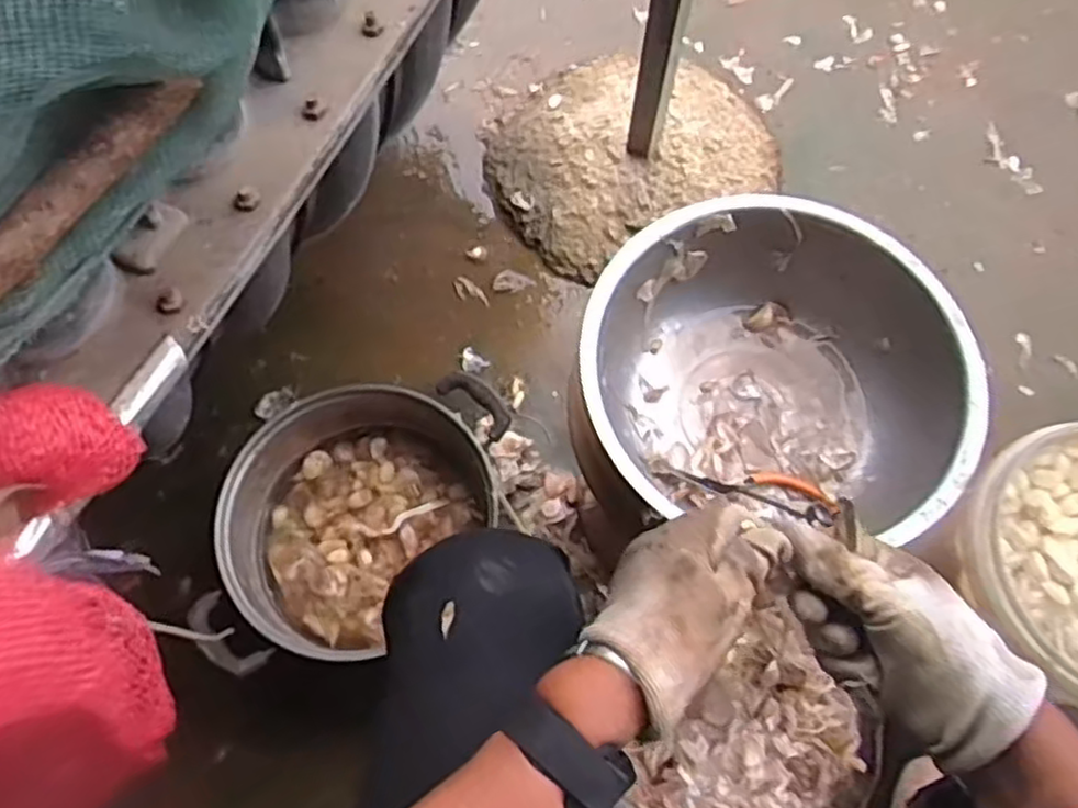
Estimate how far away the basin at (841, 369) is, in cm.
68.0
